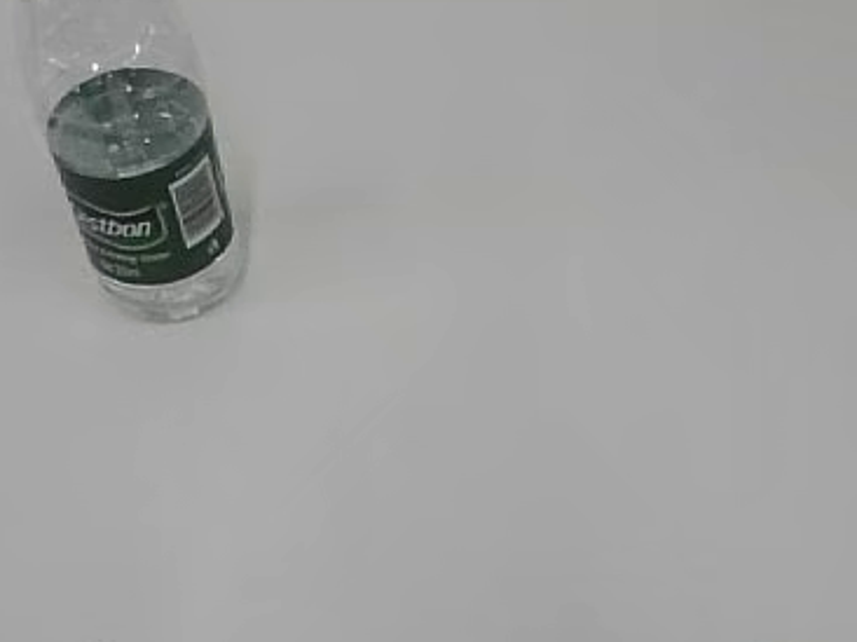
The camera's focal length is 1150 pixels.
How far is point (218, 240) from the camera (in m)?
0.44
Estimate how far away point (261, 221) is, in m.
0.50
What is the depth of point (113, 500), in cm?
41.1
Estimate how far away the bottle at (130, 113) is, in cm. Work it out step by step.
Actual size ≈ 5.6 cm
Opposite edges: (47, 141), (203, 89)
Apparent size = √((203 - 47)² + (141 - 89)²) = 164 px
Distance from the camera = focal length × actual size / apparent size = 1150 × 5.6 / 164 = 39.3 cm
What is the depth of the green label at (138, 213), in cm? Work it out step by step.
Actual size ≈ 5.6 cm
Opposite edges: (77, 226), (226, 196)
Apparent size = √((226 - 77)² + (226 - 196)²) = 152 px
Distance from the camera = focal length × actual size / apparent size = 1150 × 5.6 / 152 = 42.4 cm
